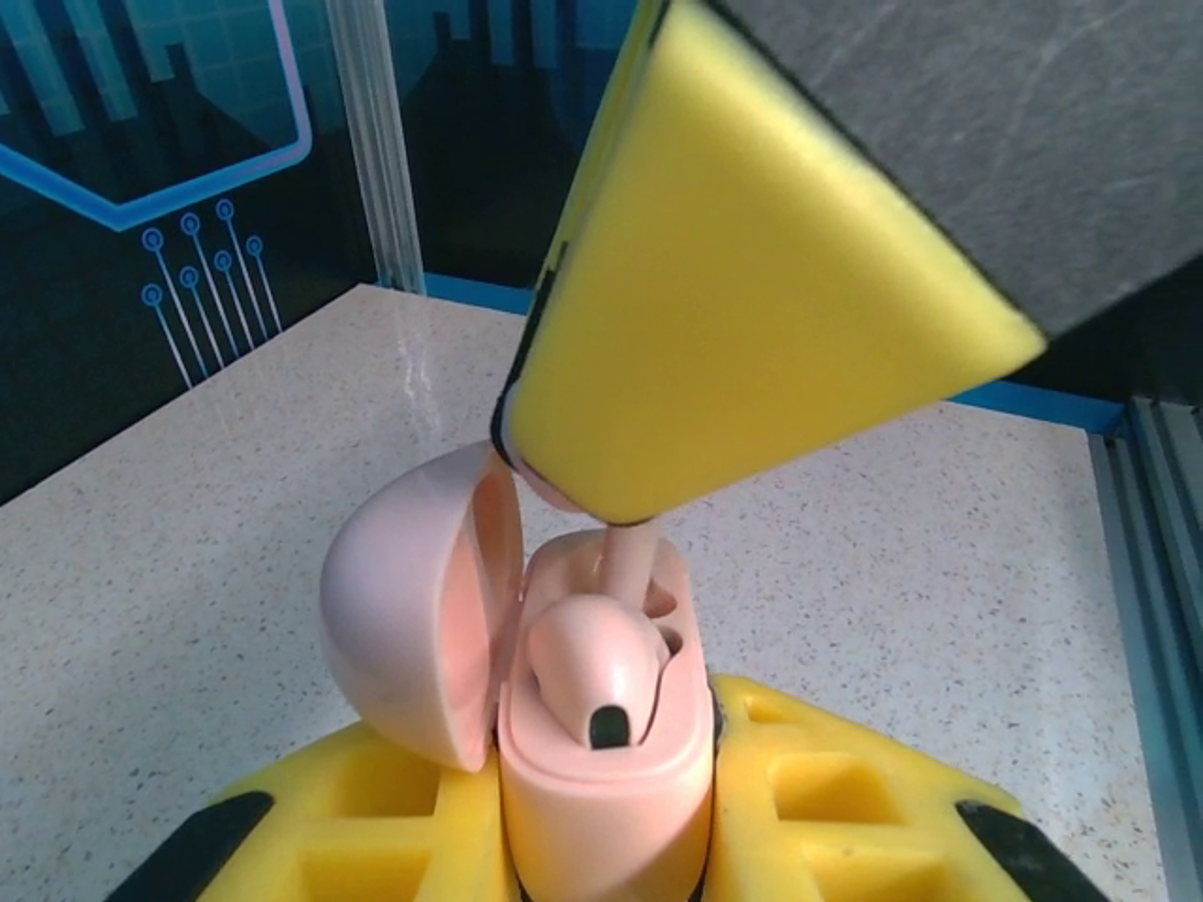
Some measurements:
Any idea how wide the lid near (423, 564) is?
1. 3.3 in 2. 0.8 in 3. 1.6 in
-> 2. 0.8 in
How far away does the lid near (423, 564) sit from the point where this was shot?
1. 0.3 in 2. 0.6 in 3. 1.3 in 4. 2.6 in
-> 4. 2.6 in
